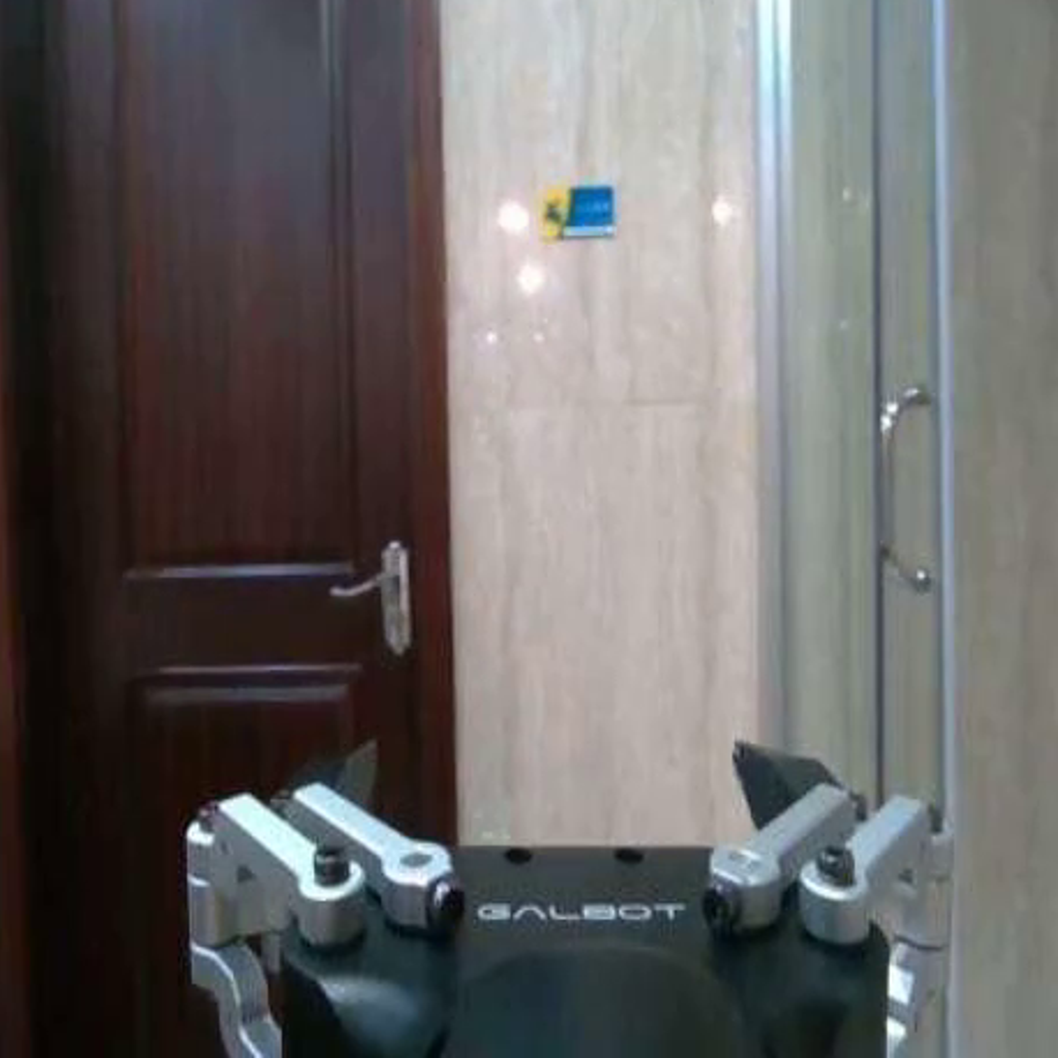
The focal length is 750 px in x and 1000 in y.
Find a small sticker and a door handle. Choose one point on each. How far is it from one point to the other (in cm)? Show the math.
Small sticker: at (574, 213), depth ≈ 127.1 cm
Door handle: at (913, 574), depth ≈ 81.6 cm
Gap across the image ≈ 54.6 cm
Depth gap = 127.1 - 81.6 = 45.5 cm
Distance = sqrt(gap across the image^2 + depth gap^2) = sqrt(54.6^2 + 45.5^2) = 71.1 cm
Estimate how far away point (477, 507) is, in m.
1.29
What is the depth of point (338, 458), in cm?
139.9
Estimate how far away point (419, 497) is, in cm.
127.0
